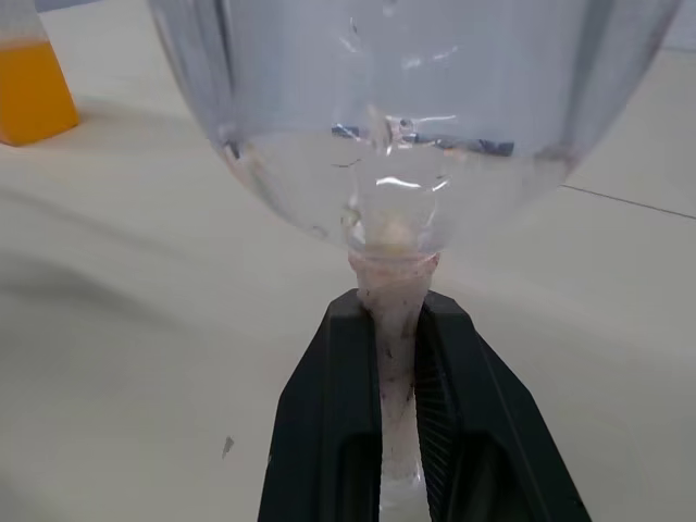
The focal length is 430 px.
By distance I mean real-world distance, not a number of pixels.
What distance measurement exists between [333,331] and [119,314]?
0.131 meters

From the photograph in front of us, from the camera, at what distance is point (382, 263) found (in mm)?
77

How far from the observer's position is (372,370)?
67 mm

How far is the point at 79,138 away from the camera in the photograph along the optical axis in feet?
0.948

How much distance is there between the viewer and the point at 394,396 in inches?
3.32

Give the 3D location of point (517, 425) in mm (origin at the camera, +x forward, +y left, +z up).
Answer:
(62, -25, -24)

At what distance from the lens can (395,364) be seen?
0.271ft

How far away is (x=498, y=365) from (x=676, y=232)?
198 mm

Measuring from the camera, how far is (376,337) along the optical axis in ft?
0.264

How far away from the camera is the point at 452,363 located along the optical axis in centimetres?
6.8

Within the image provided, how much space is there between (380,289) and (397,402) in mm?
24

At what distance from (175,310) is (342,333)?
11.8 cm

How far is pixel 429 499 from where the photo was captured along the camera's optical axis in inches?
2.91

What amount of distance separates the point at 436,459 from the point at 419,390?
1.4 centimetres

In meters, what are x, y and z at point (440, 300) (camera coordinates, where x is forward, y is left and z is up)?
(0.084, -0.019, -0.008)

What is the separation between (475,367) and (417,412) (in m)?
0.019

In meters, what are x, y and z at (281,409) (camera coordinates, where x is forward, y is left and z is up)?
(0.064, 0.009, -0.022)

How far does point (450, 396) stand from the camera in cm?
6.5
